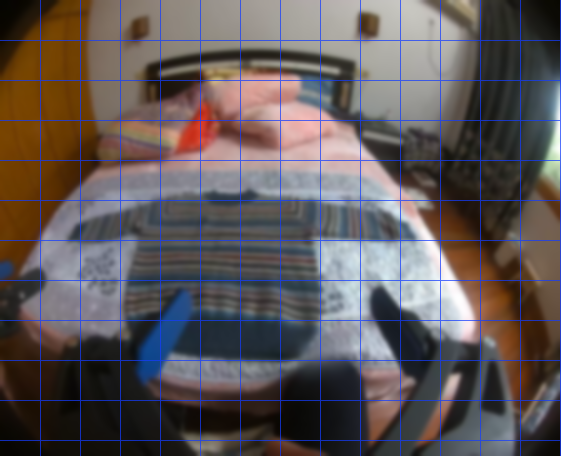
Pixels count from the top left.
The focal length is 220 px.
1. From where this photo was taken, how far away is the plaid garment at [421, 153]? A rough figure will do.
The scene depth at the plaid garment at [421, 153] is 1769 mm.
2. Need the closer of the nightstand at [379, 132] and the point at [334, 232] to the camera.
Of the point at [334, 232] and the nightstand at [379, 132], the one nearer the lens is the point at [334, 232].
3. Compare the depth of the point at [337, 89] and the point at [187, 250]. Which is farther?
Comparing the point at [337, 89] with the point at [187, 250], the object at greater depth is the point at [337, 89].
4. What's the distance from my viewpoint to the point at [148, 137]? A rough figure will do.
From the lens, the point at [148, 137] is about 806 mm away.
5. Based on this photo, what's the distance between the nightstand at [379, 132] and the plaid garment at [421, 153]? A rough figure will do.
Between the nightstand at [379, 132] and the plaid garment at [421, 153], the distance is 611 mm.
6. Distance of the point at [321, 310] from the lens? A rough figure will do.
Measured from the camera, the point at [321, 310] is 445 mm away.
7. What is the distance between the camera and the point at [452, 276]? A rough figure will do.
Along the camera's viewing axis, the point at [452, 276] is 546 mm out.
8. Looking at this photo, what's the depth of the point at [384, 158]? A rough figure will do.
The z-distance from the camera to the point at [384, 158] is 1789 mm.
